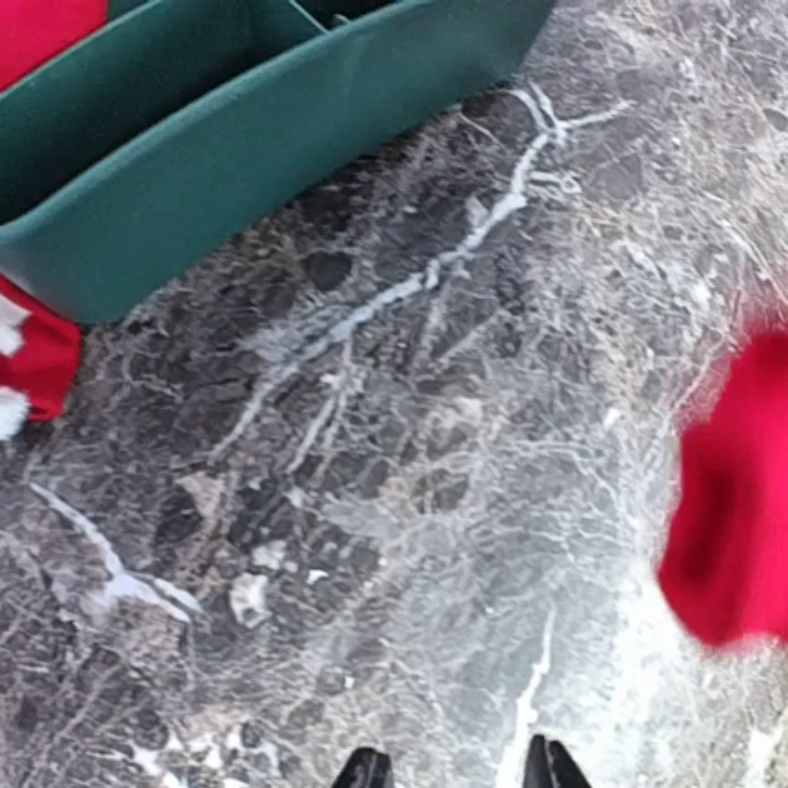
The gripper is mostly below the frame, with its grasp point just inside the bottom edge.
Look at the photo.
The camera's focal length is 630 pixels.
**Question:** How far away from the fingertips is the green divided tray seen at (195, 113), in centimetres? A rough figure will do.
**Answer:** Roughly 14 cm.

